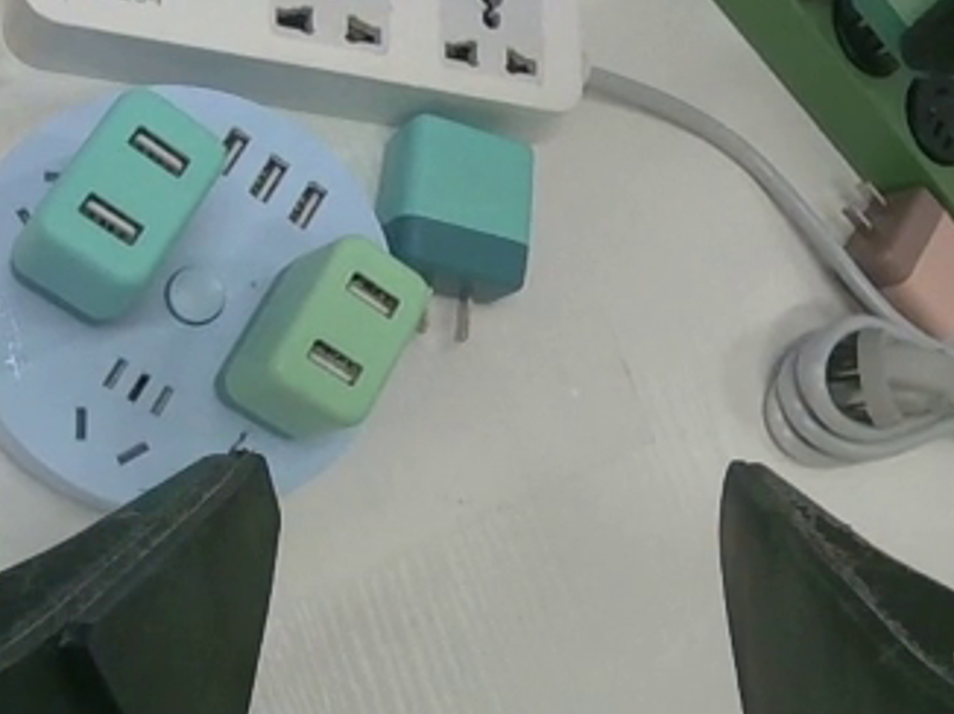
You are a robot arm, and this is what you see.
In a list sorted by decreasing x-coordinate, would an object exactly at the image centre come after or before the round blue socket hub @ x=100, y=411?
before
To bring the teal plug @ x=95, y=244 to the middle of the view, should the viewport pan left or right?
left
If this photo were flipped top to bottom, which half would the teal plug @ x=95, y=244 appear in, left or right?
left
